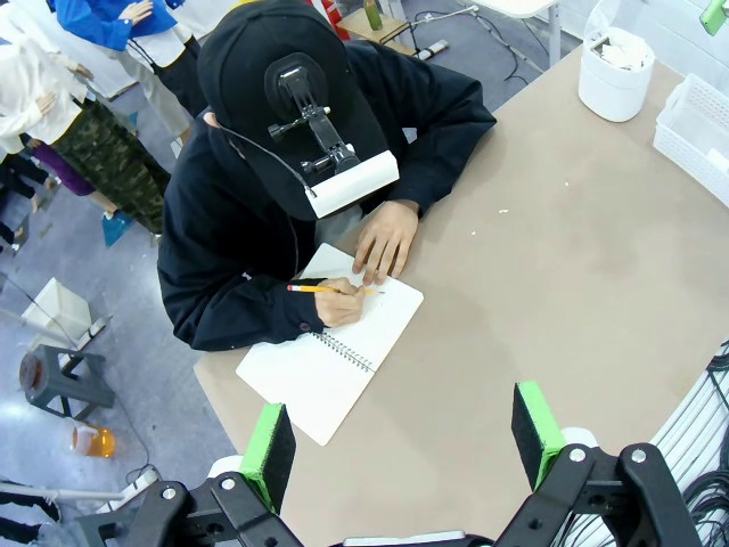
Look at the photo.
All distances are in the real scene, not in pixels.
Distance (point (119, 225), point (302, 483)) ... 2.33m
point (302, 483)/point (105, 354) closer to camera ... point (302, 483)
viewer distance to point (31, 362) ... 1.51m
shallower of point (55, 207) and point (648, 190) ... point (648, 190)
distance between point (105, 354) and point (31, 362) ... 0.47m
point (358, 373) depth (from camera) ... 0.62m
